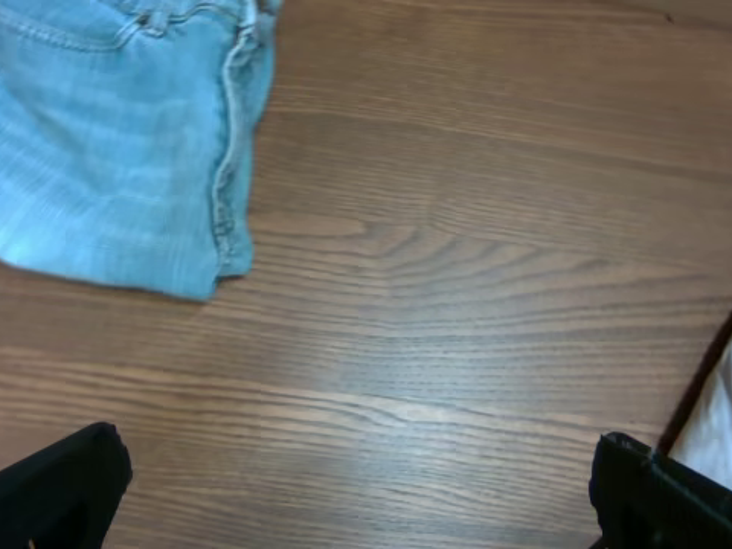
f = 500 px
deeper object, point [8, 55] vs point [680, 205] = Point [680, 205].
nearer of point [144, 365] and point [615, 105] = Point [144, 365].
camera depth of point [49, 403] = 301 mm.
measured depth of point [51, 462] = 74 mm.
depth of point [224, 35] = 304 mm.
